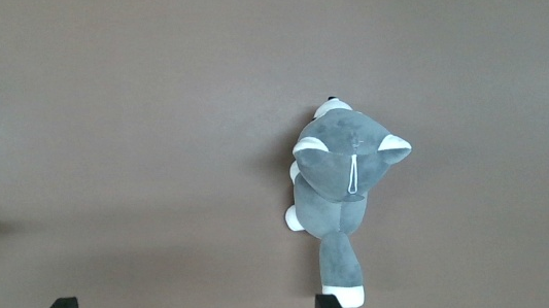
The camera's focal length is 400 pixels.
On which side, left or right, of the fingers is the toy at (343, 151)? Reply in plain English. To line up with the toy at (343, 151), the gripper must shift right.
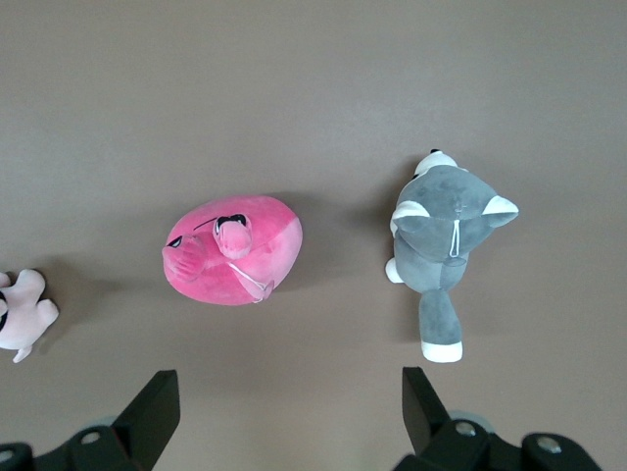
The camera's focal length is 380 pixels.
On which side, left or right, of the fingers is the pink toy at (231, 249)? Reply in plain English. To line up with the pink toy at (231, 249), the gripper must shift left.
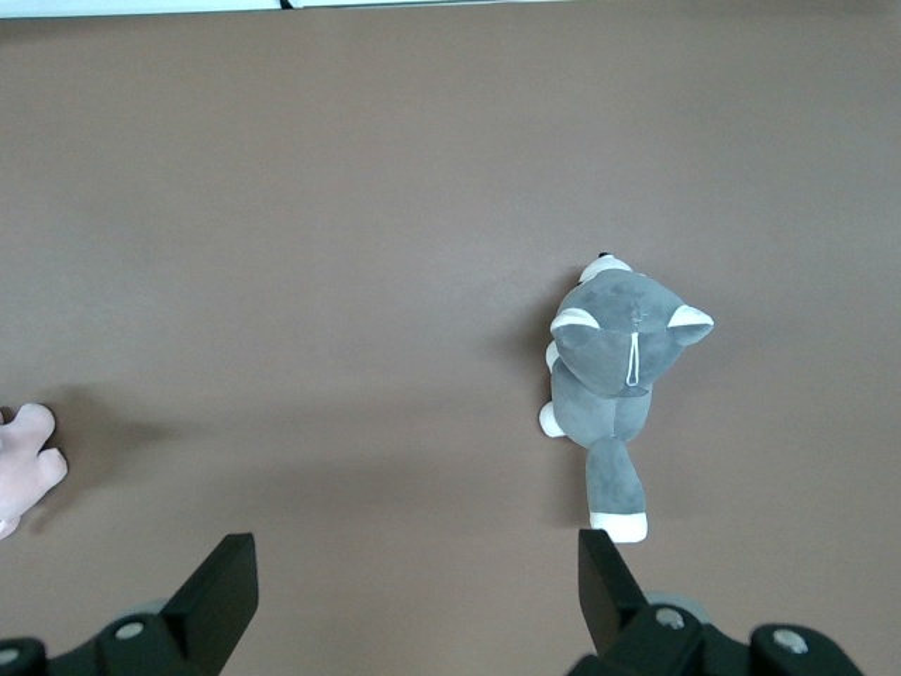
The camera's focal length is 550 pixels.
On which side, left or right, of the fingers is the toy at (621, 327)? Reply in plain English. To line up with the toy at (621, 327), the gripper must shift right.
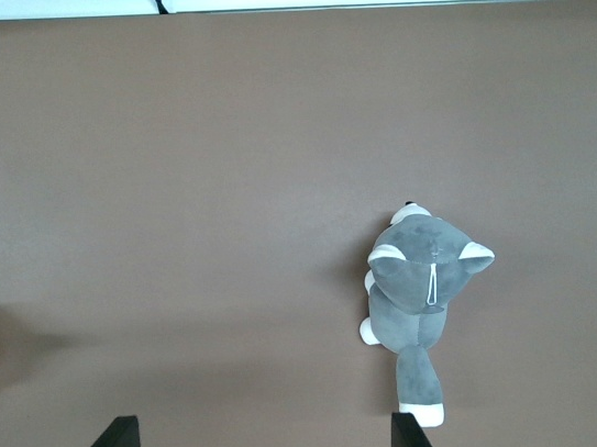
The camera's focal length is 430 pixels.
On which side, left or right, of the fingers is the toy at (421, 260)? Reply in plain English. To line up with the toy at (421, 260), the gripper must shift right.
